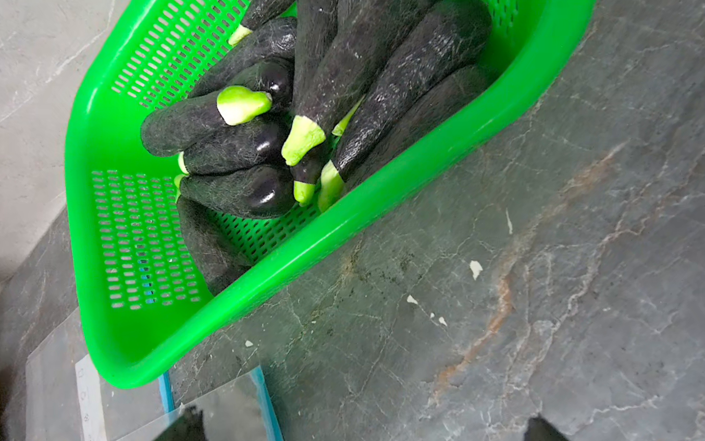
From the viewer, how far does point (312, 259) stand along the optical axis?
0.578 feet

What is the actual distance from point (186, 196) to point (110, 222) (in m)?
0.06

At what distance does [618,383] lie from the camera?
172mm

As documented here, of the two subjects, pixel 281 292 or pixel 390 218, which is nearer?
pixel 390 218

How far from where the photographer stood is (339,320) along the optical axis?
266mm

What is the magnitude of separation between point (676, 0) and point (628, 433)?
0.21 meters

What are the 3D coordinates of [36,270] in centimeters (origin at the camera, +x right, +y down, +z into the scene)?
(-50.7, 7.7, 58.3)

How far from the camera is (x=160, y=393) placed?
370 millimetres

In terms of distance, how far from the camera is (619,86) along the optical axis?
19.0 centimetres

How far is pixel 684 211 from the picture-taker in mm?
168

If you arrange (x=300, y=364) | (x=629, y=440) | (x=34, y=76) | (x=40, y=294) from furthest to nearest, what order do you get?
(x=40, y=294) → (x=34, y=76) → (x=300, y=364) → (x=629, y=440)

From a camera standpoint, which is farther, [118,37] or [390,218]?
[118,37]

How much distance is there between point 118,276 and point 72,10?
294 mm

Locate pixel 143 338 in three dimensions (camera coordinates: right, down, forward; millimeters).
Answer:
(-163, 86, 277)

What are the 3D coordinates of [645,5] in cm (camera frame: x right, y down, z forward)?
(16.2, -11.0, 19.0)

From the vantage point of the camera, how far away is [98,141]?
1.110 feet

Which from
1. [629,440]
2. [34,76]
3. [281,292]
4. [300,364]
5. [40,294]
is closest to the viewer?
[629,440]

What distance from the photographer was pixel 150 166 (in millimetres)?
367

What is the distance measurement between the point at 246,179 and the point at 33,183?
0.48 meters

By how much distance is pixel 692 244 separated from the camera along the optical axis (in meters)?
0.17

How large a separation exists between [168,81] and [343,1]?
18.9 centimetres

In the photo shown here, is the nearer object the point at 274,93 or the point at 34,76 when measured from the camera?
the point at 274,93

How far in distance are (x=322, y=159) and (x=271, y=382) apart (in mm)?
178
